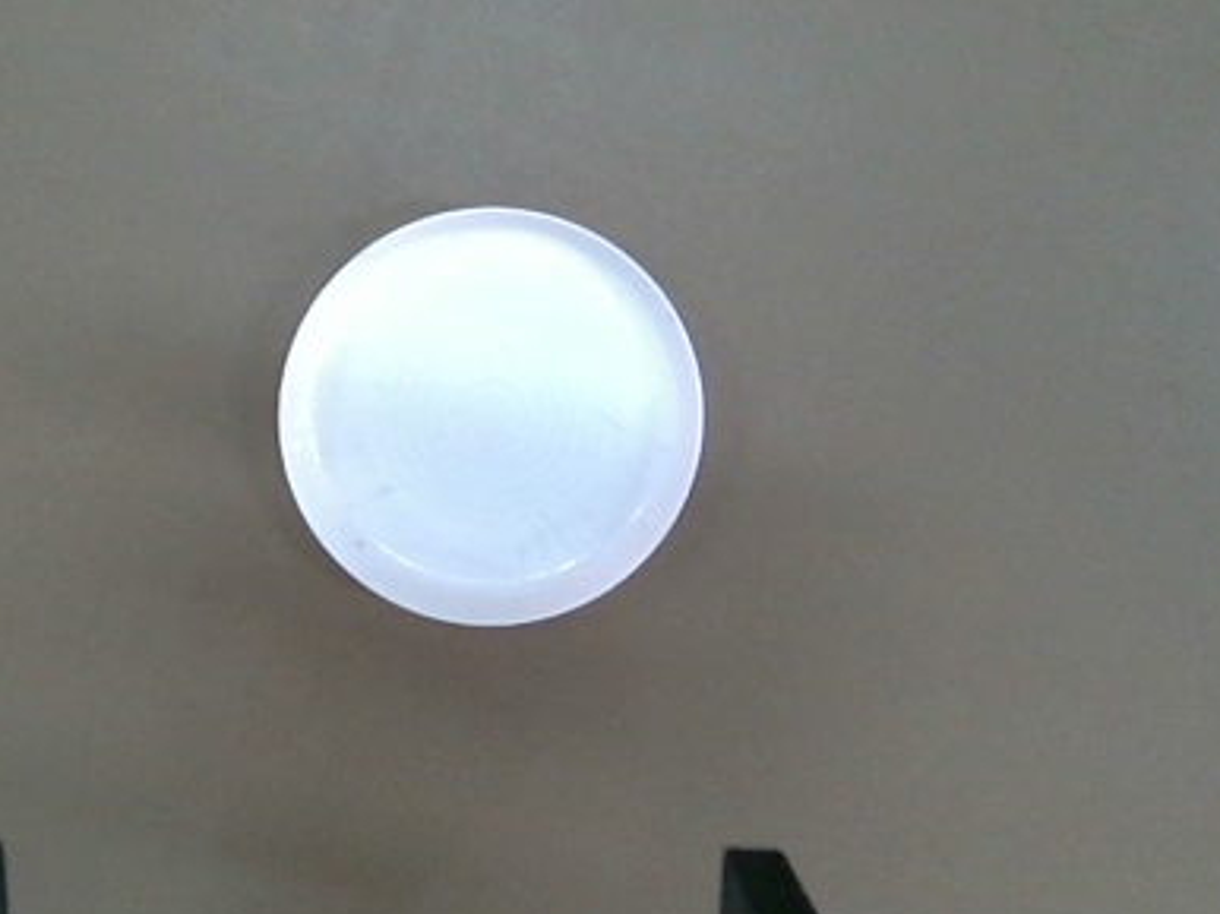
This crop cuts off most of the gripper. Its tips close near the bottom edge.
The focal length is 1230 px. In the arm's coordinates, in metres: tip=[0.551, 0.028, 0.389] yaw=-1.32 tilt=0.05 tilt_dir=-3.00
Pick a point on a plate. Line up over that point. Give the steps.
Plate: at (491, 415)
Going straight down, the gripper lands at: (428, 422)
Gap right in the image ≈ 0.028 m
Gap up in the image ≈ 0.003 m
Image right, in the arm's axes = (cos(yaw), sin(yaw)) = (cos(-1.32), sin(-1.32)) = (0.248, -0.969)
Image up, in the arm's axes = (-sin(yaw), cos(yaw)) = (0.969, 0.248)
Move = gap right × image right + gap up × image up = 0.028 × (0.248, -0.969) + 0.003 × (0.969, 0.248) = (0.010, -0.026) m
Goal = tip + move = (0.551, 0.028) + (0.010, -0.026) = (0.561, 0.002) m
Length of the move = √(0.010² + (-0.026)²) = 0.028 m
Already lined up (within 0.02 m)? 0.028 ≥ 0.02, so no
